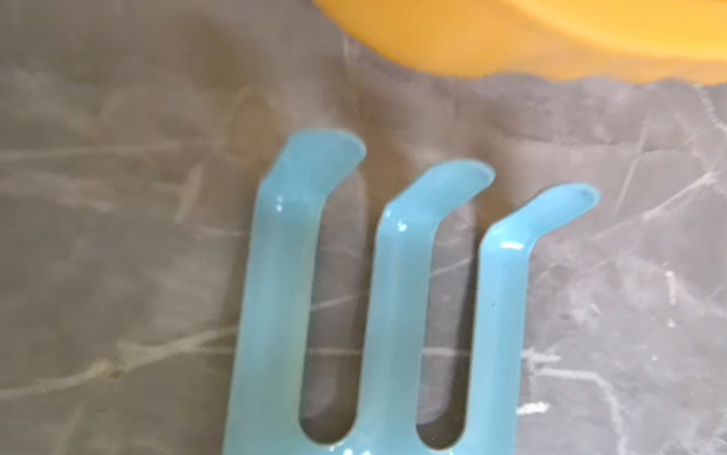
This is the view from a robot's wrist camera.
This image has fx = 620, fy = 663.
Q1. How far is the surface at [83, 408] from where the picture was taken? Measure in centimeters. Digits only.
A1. 11.8

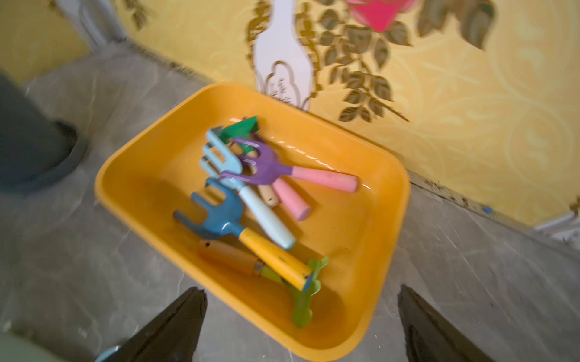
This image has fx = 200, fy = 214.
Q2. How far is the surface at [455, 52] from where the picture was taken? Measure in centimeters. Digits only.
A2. 24.9

